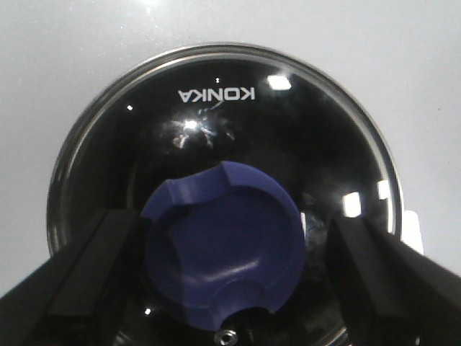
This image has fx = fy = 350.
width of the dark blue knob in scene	58 mm
